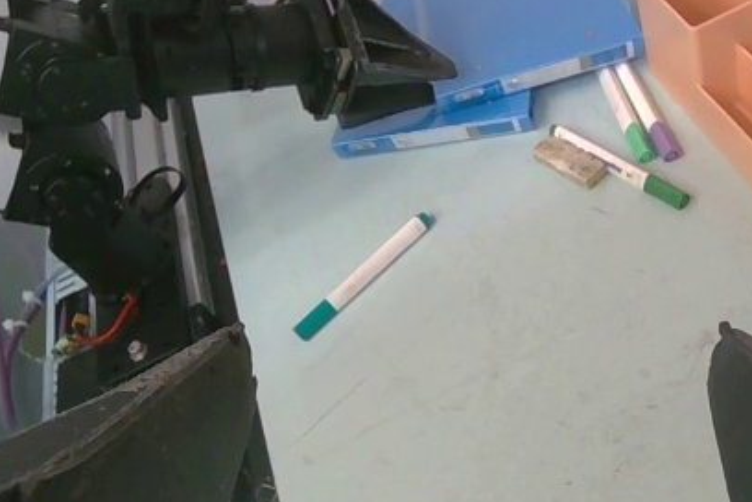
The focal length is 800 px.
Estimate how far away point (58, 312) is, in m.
0.625
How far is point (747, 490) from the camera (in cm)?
12.7
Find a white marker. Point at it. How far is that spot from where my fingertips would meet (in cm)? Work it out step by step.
Where the fingertips would meet: pixel (479, 343), depth ≈ 14.9 cm
White marker: pixel (408, 235), depth ≈ 56.4 cm
Forward = object depth − fingertip depth = 56.4 − 14.9 = 41.5 cm
Right of the fingertips ≈ -5.5 cm
Down from the fingertips ≈ -2.9 cm
Distance = √(forward² + right² + down²) = √(41.5² + (-5.5)² + (-2.9)²) = 42.0 cm
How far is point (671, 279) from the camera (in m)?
0.490
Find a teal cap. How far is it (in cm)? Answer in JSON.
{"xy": [321, 316], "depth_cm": 54.2}
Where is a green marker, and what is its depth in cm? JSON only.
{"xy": [629, 124], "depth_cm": 57.3}
